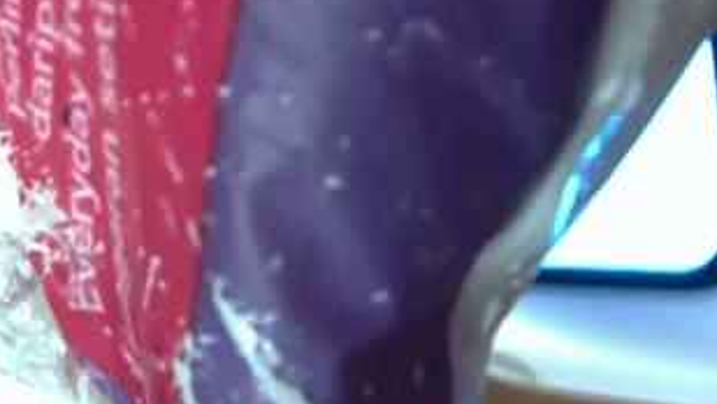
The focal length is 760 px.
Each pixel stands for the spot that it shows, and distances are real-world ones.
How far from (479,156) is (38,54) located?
0.143ft

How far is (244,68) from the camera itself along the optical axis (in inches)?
2.23

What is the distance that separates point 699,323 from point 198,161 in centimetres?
11.9

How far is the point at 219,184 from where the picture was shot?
0.06 metres

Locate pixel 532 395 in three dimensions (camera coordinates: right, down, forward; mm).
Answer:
(48, 55, 231)

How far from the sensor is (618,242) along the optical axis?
0.16 meters

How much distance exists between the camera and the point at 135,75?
0.06 metres

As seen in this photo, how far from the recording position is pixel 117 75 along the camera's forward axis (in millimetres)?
65

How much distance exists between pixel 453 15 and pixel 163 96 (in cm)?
2.4

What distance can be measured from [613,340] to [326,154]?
11.8 cm

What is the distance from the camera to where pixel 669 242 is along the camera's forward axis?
0.504 ft

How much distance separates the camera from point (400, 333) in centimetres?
6.1

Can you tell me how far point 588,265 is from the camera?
0.16 m

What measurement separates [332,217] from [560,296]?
0.12 meters

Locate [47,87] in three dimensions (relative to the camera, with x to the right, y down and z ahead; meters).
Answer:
(-0.031, -0.011, 0.071)

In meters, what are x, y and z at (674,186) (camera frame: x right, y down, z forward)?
(0.058, -0.003, 0.153)

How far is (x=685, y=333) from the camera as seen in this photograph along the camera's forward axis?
15.1 cm
